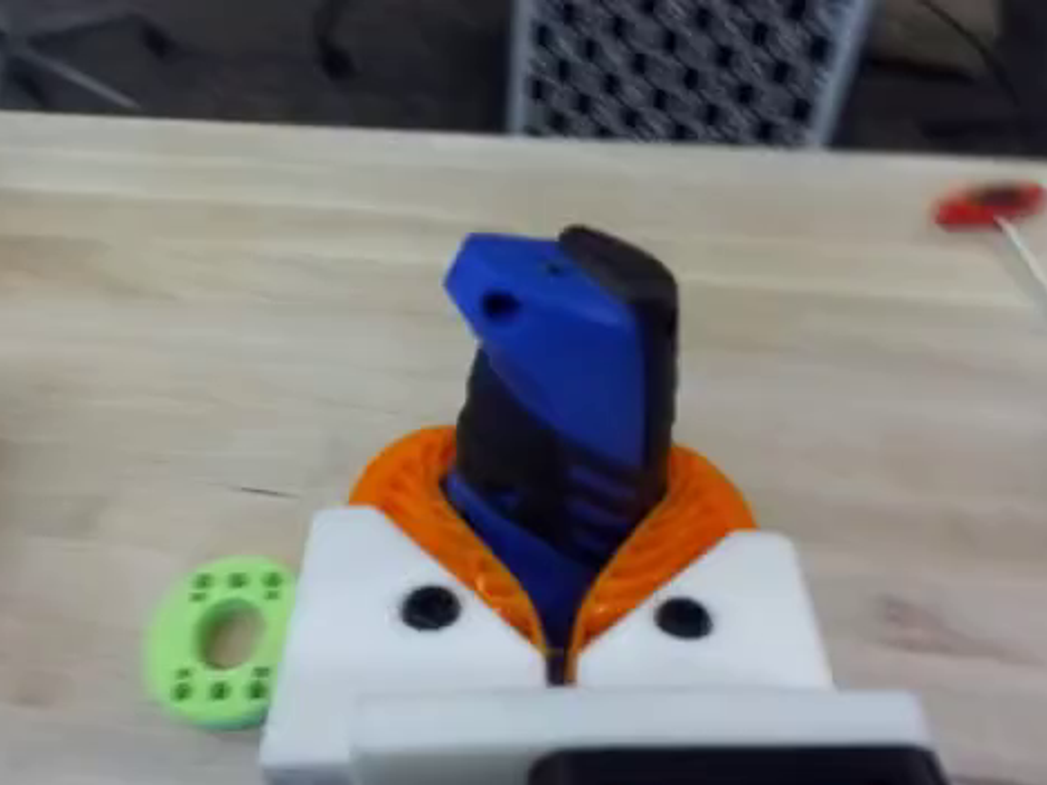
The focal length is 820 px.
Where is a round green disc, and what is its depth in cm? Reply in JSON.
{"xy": [242, 584], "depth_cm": 45.2}
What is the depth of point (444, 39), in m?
2.11
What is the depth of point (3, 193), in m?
0.64
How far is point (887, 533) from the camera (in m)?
0.46
